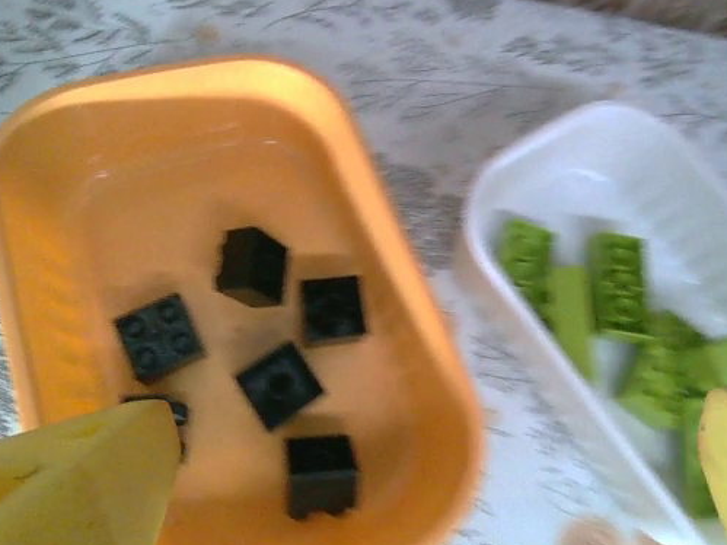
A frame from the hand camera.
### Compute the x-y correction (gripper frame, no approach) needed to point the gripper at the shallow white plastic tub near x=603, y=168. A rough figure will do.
In the gripper's own frame, pointing the fingers straight at the shallow white plastic tub near x=603, y=168 calls for a shift of 12 centimeters to the right and 7 centimeters down.

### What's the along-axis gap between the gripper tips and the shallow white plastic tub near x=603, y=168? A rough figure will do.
The shallow white plastic tub near x=603, y=168 is 29 centimeters ahead.

